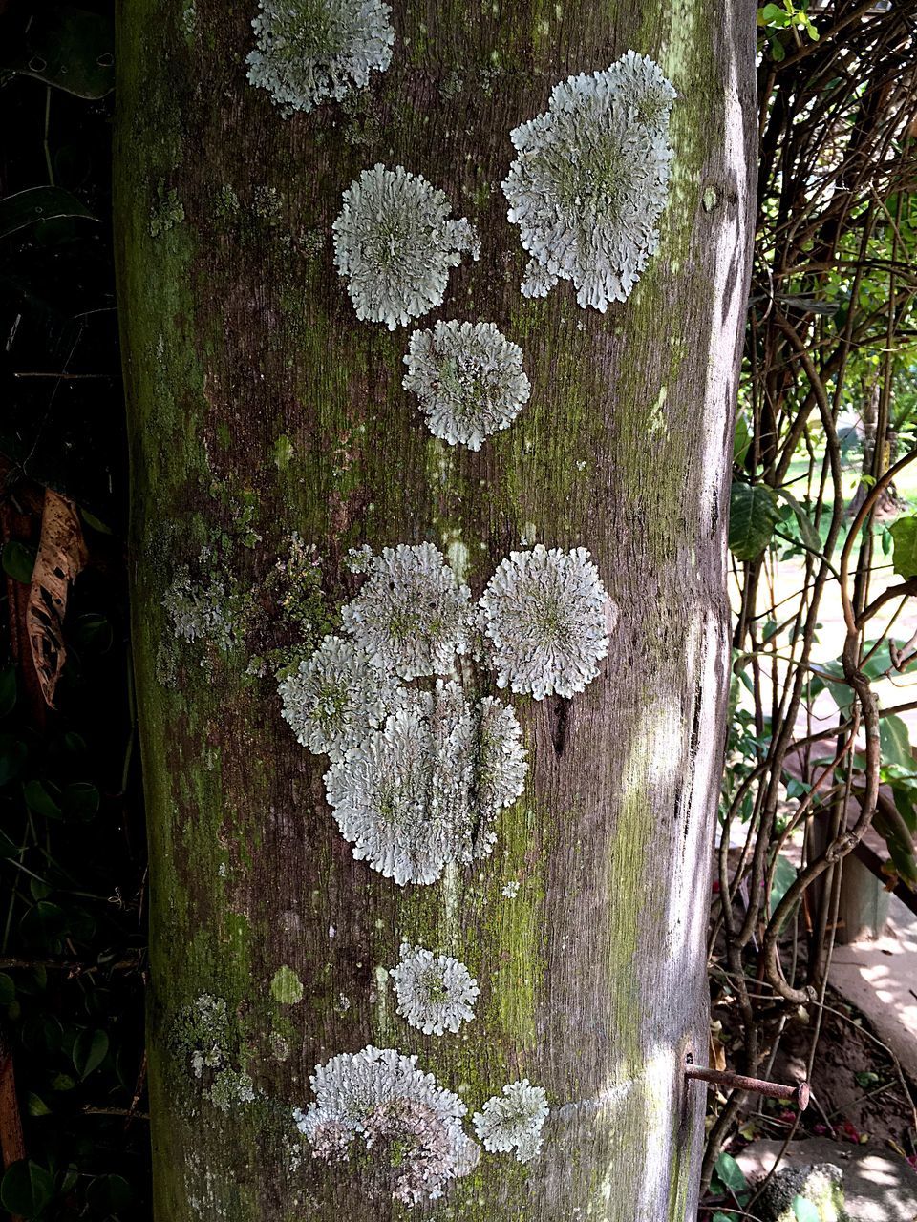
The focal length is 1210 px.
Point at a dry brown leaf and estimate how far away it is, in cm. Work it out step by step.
Pixel: (53, 588)
Opposite edges: (46, 703), (60, 495)
Size in pixels = sqrt((60 - 46)^2 + (703 - 495)^2) = 208 px
Real size: about 8.7 cm
Depth = focal length * real size / size in pixels = 1210 * 8.7 / 208 = 50.6 cm
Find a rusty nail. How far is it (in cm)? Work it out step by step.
Pixel: (751, 1085)
Opposite edges: (685, 1069), (807, 1098)
Size in pixels = sqrt((807 - 685)^2 + (1098 - 1069)^2) = 125 px
Real size: about 3.9 cm
Depth = focal length * real size / size in pixels = 1210 * 3.9 / 125 = 37.8 cm
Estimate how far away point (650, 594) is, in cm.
34.7
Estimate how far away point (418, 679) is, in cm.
33.1
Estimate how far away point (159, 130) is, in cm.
33.6
